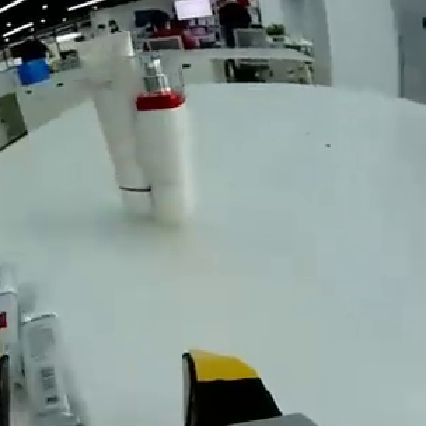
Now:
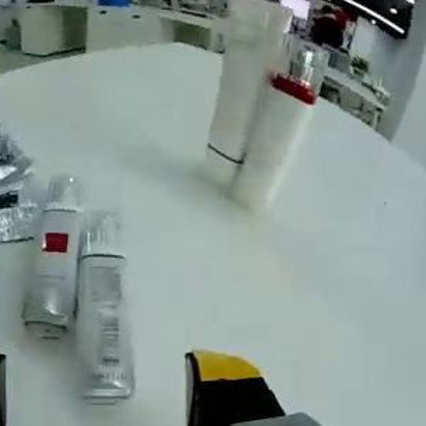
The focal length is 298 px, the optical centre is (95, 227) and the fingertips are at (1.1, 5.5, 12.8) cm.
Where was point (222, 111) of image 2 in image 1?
[114, 152]
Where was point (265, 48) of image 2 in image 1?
[122, 77]
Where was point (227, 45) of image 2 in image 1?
[93, 93]
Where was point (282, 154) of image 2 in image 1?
[177, 165]
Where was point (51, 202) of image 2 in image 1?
out of view
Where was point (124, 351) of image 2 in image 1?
[64, 390]
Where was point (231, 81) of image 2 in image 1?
[109, 123]
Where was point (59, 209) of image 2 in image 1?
out of view
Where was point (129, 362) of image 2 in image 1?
[70, 396]
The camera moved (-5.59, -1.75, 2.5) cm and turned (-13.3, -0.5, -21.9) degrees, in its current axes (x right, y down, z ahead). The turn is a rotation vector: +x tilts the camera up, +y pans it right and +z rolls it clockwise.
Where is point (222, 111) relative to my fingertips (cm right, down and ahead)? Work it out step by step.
Same point in image 1: (114, 152)
Lens distortion: too large to triangulate
Estimated depth ≈ 23.6 cm
Right of the camera ≈ 11.5 cm
Down from the camera ≈ -10.5 cm
From the fingertips = (right, down, depth) - fingertips = (11.5, -10.5, 23.6) - (1.1, 5.5, 12.8) = (10.4, -16.0, 10.8) cm
Between the fingers? no
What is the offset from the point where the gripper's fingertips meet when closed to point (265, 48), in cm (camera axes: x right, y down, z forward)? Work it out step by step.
Same point in image 1: (122, 77)
Lens distortion: too large to triangulate
Estimated depth ≈ 17.7 cm
Right of the camera ≈ 13.7 cm
Down from the camera ≈ -14.4 cm
From the fingertips = (right, down, depth) - fingertips = (13.7, -14.4, 17.7) - (1.1, 5.5, 12.8) = (12.6, -19.9, 4.9) cm
Between the fingers? no
